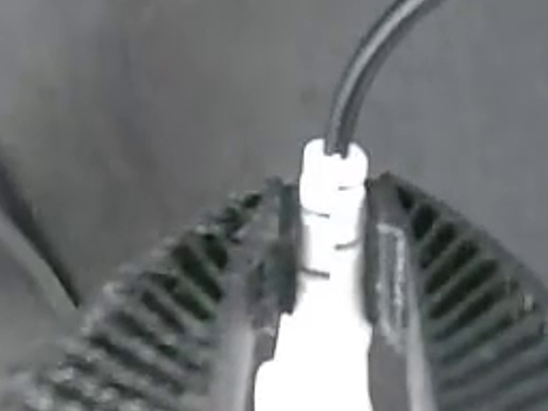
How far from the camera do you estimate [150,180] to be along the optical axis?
9.46 inches

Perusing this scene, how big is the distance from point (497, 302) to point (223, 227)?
0.116ft

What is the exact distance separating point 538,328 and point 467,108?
0.389ft

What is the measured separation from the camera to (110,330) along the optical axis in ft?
0.341

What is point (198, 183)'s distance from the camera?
0.780 ft

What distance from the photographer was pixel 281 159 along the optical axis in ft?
0.753

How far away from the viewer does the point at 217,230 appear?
12.2cm

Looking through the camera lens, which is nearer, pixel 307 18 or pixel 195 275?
pixel 195 275

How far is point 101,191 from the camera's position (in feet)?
0.803

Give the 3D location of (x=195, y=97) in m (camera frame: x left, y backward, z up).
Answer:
(0.018, -0.228, 0.025)

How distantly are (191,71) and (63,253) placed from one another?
0.202 feet

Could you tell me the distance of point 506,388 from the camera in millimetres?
94

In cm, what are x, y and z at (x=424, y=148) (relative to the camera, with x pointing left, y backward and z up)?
(-3.4, -22.0, 1.3)

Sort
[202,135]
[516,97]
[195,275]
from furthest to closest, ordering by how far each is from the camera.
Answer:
[202,135]
[516,97]
[195,275]

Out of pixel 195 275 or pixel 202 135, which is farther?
pixel 202 135

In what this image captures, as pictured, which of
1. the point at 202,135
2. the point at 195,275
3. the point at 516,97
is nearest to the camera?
the point at 195,275

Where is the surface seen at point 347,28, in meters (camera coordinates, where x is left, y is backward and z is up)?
(-0.016, -0.212, 0.039)

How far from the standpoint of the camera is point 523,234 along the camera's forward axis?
0.223m

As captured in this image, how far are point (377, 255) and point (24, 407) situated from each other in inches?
1.93

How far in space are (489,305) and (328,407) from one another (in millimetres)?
41

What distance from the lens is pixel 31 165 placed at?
0.808ft
